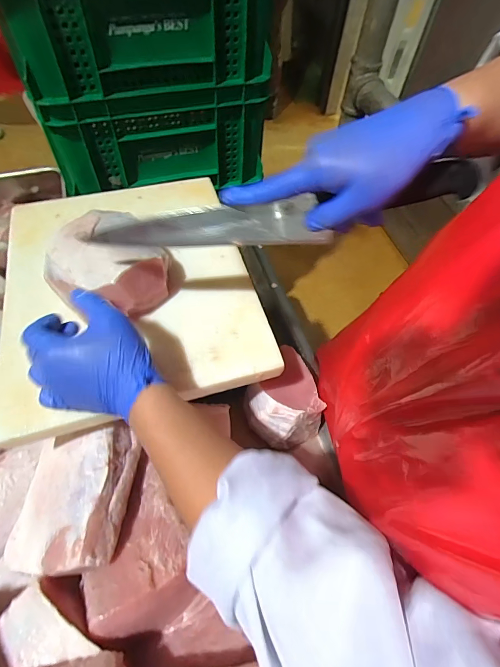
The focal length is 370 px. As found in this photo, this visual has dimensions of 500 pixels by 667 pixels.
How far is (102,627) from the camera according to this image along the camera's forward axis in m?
0.335

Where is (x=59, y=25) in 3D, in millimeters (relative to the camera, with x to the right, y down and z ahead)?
(-324, -525, 623)

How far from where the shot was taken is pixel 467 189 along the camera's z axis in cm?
31.3

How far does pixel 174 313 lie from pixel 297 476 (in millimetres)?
252

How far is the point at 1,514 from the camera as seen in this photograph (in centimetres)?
41.9

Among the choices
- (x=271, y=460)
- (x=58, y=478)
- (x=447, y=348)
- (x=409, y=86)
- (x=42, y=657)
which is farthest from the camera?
(x=409, y=86)

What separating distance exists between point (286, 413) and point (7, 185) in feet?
3.845

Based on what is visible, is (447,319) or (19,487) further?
(19,487)

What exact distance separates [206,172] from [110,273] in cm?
66.5

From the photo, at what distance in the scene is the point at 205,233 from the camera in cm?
34.7

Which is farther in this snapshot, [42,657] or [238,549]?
[42,657]

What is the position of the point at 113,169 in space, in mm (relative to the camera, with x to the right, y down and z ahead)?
(-325, -391, 869)

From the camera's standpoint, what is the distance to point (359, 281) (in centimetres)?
177.3

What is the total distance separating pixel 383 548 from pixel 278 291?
50.5cm

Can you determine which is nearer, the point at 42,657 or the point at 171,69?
the point at 42,657

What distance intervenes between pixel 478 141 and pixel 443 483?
0.263m

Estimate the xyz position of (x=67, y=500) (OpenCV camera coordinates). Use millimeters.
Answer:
(-188, 172, 376)

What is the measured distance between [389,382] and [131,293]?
0.945 ft

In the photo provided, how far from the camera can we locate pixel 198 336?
0.426m

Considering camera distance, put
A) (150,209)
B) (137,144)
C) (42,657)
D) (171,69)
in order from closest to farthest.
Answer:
(42,657) < (150,209) < (171,69) < (137,144)

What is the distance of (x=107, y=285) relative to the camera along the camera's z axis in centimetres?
39.7

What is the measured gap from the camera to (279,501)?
25.3cm

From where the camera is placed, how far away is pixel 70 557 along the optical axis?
13.77 inches
